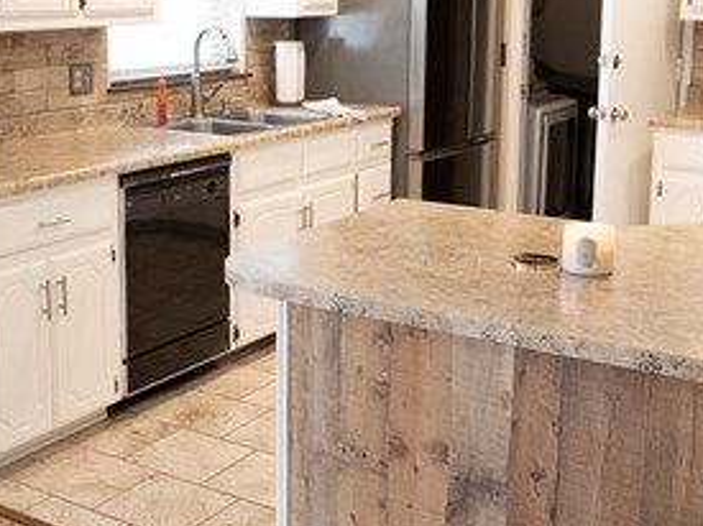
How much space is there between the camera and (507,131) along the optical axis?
5.77 metres

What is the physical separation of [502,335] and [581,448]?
29 cm

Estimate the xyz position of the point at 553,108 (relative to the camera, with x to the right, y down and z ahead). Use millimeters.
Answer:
(1103, -855, 5989)

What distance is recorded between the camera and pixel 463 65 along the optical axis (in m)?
5.20

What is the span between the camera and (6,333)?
3.15 m

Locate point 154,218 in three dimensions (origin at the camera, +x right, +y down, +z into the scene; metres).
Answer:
(-0.67, -0.15, 3.61)

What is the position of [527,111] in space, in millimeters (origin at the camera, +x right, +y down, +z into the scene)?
(932, -813, 5781)

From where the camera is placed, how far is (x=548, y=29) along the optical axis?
6.24 m

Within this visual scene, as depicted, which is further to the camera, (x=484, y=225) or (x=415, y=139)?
(x=415, y=139)

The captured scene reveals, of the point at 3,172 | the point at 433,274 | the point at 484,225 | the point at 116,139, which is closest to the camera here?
the point at 433,274

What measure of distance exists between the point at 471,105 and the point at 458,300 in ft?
11.1

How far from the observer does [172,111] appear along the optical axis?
14.9ft

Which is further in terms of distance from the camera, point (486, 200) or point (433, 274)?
point (486, 200)

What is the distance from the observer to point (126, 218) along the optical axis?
11.5 ft

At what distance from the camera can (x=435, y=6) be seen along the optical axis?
491cm

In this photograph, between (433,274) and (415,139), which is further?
(415,139)

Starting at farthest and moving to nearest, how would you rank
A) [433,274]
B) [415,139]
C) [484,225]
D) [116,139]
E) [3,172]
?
[415,139]
[116,139]
[3,172]
[484,225]
[433,274]

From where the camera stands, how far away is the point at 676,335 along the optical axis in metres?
1.90

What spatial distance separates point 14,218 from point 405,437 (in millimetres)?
1462

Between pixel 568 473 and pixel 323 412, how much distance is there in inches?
20.9

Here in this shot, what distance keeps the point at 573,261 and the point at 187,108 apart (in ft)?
8.89

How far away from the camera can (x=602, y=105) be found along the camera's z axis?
458 centimetres

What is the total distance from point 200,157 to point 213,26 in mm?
1221
